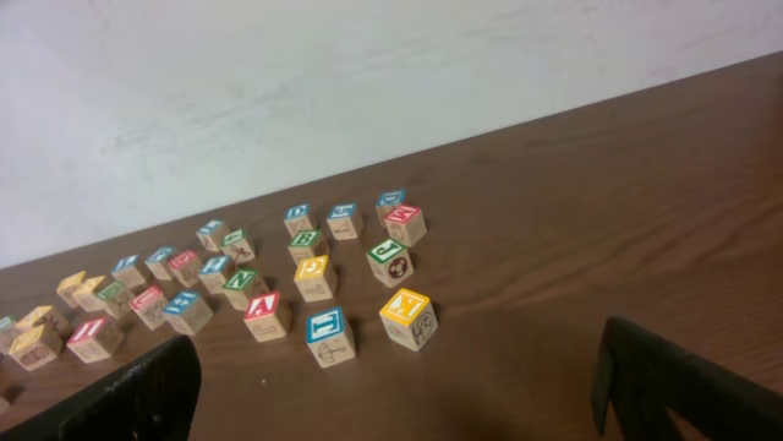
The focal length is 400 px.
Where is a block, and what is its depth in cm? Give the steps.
Position in the image: (409, 319)
Endpoints: (390, 299), (428, 337)
Size in pixels = √((428 − 390)² + (337 − 299)²) = 54 px
Physical size ≈ 4.1 cm
Depth = focal length × physical size / size in pixels = 400 × 4.1 / 54 = 30.4 cm
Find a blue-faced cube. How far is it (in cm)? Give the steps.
Position in the image: (186, 311)
Endpoints: (173, 298), (202, 327)
Size in pixels = √((202 − 173)² + (327 − 298)²) = 41 px
Physical size ≈ 4.0 cm
Depth = focal length × physical size / size in pixels = 400 × 4.0 / 41 = 39.0 cm
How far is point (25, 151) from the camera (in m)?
0.603
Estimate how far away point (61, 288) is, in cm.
50.1
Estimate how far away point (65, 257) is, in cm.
67.2
